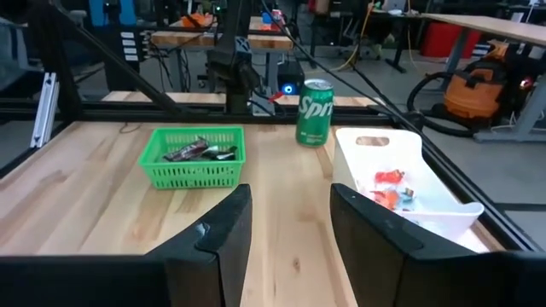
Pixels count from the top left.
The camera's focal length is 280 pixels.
<question>Figure out the distance from the fingertips to the green drink can at pixel (315, 110). (Unit: centimeters) Answer in JSON.</question>
<answer>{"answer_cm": 41.2}</answer>
<question>how far forward along the gripper's pointing direction is the white basket at pixel (401, 184) relative to the finger tips
(Unit: centimeters) Answer in JSON.</question>
<answer>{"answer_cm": 30.2}</answer>
<question>Which way is the white basket at pixel (401, 184), left or right of the gripper jaws? Answer in JSON.</question>
<answer>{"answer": "right"}</answer>
